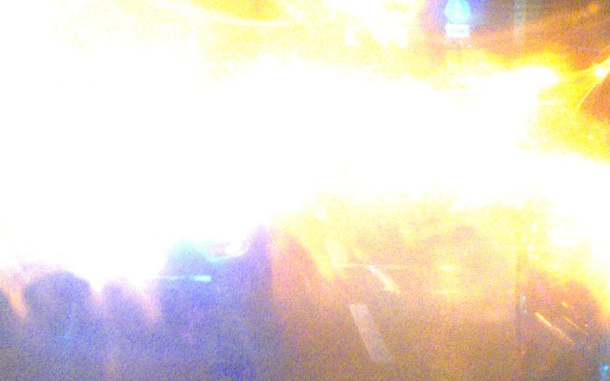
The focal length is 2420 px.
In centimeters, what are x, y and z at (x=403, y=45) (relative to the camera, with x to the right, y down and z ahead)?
(252, -366, 6192)

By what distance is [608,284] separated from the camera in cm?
822

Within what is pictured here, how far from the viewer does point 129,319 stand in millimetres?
14337

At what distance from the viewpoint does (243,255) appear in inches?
567

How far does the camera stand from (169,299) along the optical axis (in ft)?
47.3

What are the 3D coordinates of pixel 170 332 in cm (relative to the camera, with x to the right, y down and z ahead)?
(-80, 83, 1435)

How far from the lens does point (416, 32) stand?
203 ft

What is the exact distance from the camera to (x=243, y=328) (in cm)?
1443

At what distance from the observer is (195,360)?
14.5 metres

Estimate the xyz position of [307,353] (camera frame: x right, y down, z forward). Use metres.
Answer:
(0.02, 0.95, 14.36)

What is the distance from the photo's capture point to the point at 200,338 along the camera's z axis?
14339mm

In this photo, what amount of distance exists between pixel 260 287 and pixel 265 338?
11.9 inches

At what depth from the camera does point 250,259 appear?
14.5 metres
